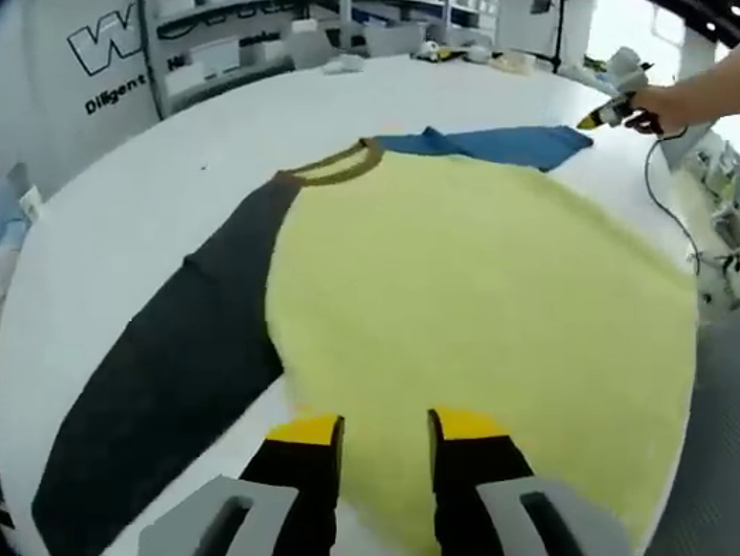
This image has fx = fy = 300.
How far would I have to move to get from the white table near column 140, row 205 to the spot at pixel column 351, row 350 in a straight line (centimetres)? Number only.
36.5
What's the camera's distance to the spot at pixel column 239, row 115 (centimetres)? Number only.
53.3
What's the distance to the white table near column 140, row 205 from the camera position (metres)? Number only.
0.317
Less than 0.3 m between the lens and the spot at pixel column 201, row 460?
Yep.
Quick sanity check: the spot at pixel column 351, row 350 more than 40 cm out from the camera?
Nope.
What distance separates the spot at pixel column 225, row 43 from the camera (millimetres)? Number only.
1476
